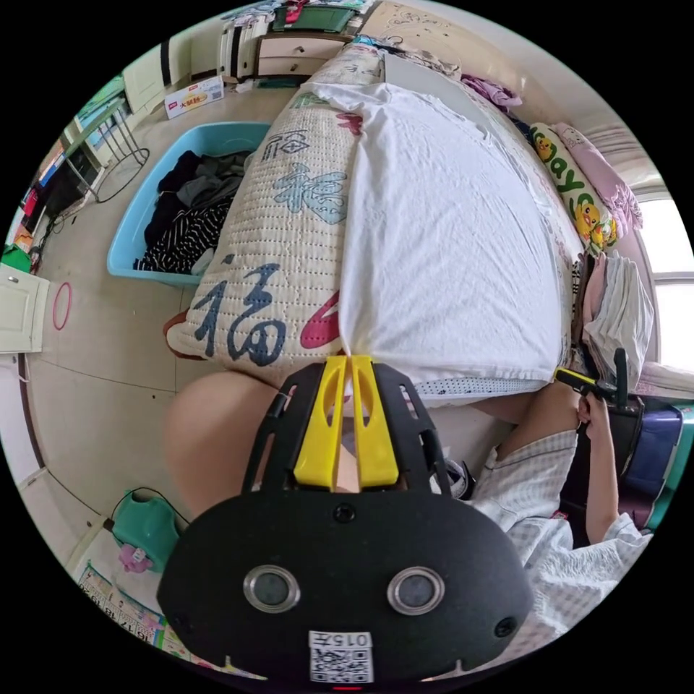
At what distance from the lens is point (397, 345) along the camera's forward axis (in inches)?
7.09

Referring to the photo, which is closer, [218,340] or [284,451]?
[284,451]

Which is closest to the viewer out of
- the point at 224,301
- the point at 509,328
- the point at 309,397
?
the point at 309,397

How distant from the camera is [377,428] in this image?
0.08 meters

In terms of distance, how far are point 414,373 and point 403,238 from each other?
136 mm

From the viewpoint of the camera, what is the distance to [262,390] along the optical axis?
16.8 centimetres

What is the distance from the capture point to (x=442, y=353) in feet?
0.64

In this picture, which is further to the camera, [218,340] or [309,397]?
[218,340]

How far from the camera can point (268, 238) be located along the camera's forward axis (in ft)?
0.52

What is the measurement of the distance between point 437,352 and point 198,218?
0.61 meters

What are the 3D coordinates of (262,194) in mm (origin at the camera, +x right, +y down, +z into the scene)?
(-91, -168, 162)

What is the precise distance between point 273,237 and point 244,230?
0.04 m

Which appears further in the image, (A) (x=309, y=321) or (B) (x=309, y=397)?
(A) (x=309, y=321)

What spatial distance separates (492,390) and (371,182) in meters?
0.32

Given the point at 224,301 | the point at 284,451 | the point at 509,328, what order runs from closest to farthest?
the point at 284,451
the point at 224,301
the point at 509,328

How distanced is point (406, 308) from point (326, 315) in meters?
0.07

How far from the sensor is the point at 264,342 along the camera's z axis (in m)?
0.16

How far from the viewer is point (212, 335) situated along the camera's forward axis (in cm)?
16.0

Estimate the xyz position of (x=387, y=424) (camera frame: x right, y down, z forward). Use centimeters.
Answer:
(1.6, 2.9, 7.9)

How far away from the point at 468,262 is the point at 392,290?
12.6 centimetres

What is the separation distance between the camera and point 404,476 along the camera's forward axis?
2.36 inches

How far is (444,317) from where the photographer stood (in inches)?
7.68

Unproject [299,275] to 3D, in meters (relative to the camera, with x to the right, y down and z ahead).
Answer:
(-0.042, -0.067, 0.162)
